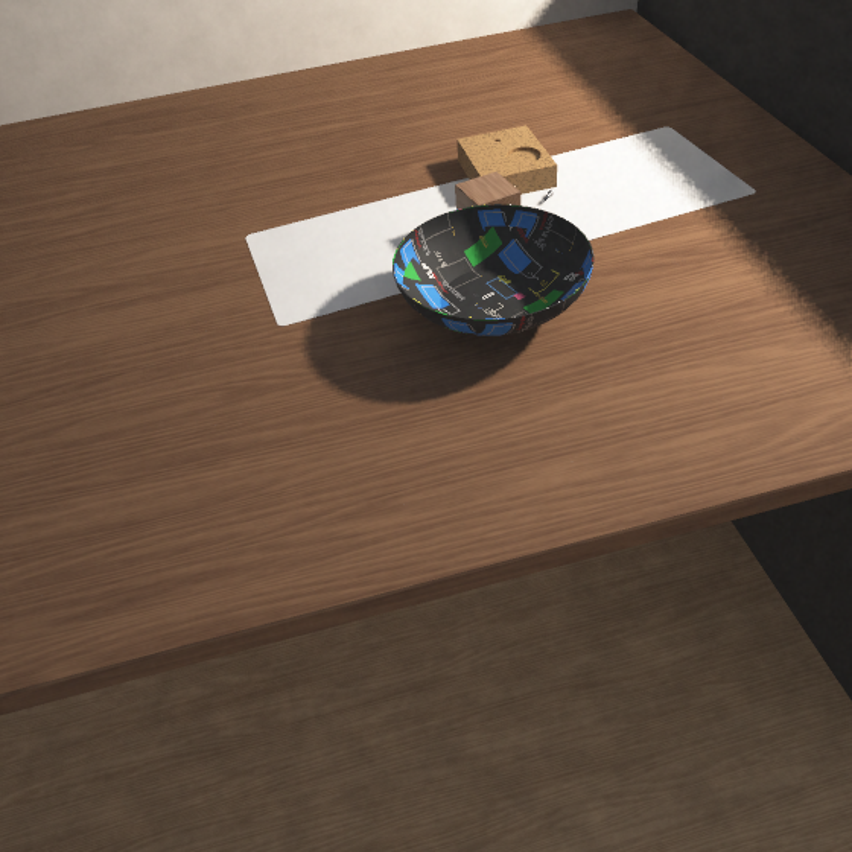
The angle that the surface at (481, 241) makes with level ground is 41°.
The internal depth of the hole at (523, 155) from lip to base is 0.6 centimetres.
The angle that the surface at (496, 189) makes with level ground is 1°.
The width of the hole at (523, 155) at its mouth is 4.8 centimetres.
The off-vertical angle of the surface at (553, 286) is 59°.
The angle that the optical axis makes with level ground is 45°.
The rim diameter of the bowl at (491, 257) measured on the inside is 22.1 centimetres.
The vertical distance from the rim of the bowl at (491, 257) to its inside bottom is 5.7 centimetres.
